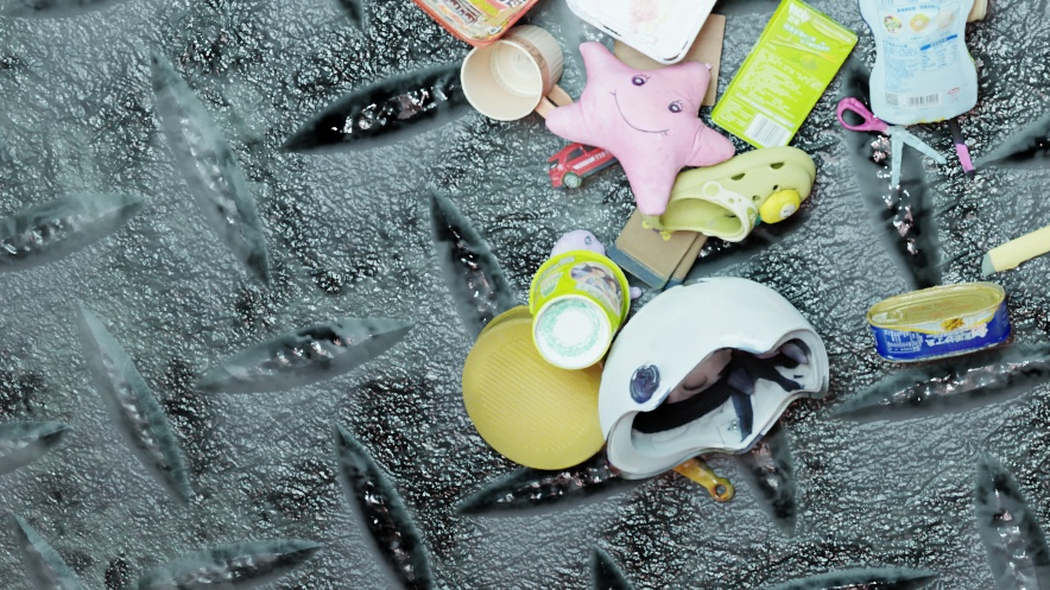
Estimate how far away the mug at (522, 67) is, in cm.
113.7
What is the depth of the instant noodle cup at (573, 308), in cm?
115.1
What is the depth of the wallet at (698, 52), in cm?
115.6
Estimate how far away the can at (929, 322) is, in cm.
117.7
